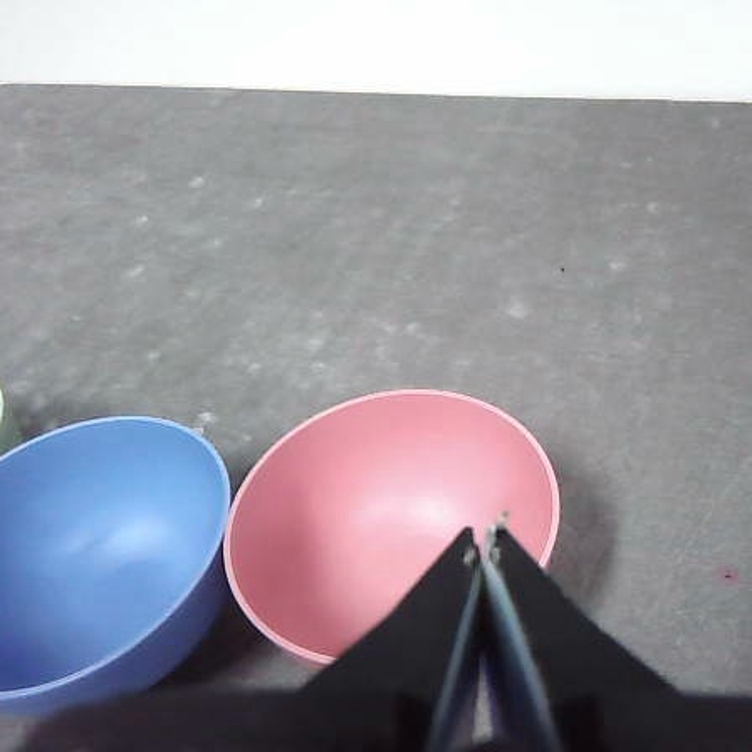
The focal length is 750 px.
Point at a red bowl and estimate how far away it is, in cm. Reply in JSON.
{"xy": [353, 504], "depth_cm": 39.8}
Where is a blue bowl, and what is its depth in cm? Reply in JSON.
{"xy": [79, 574], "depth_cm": 39.3}
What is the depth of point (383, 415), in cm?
39.0
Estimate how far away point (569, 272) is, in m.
0.556
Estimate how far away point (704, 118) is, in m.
0.699
